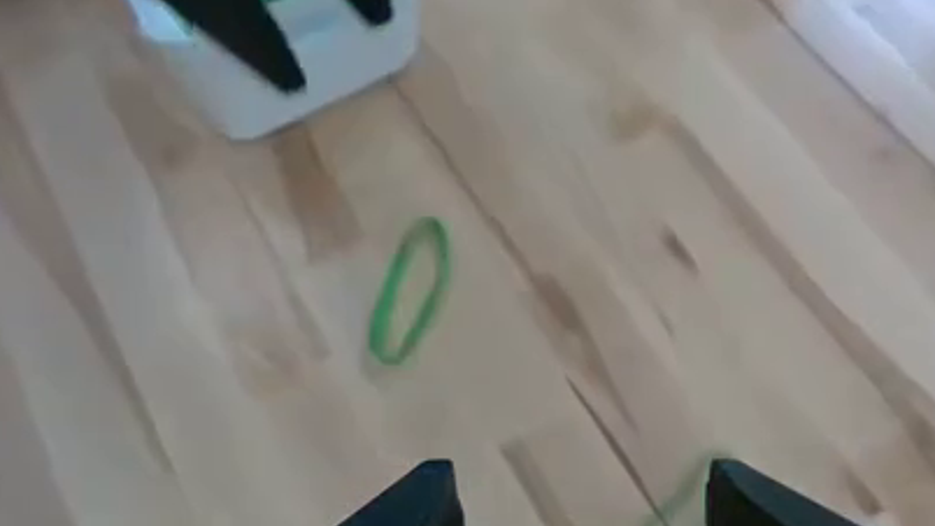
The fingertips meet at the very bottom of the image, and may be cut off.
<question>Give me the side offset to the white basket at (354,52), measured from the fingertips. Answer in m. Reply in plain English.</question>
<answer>The lateral move that lines the hand up with the white basket at (354,52) is 0.099 m left.</answer>
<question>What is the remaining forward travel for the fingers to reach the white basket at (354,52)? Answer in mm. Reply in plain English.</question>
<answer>Measured along the approach axis, the fingertips are short of the white basket at (354,52) by 327 mm.</answer>
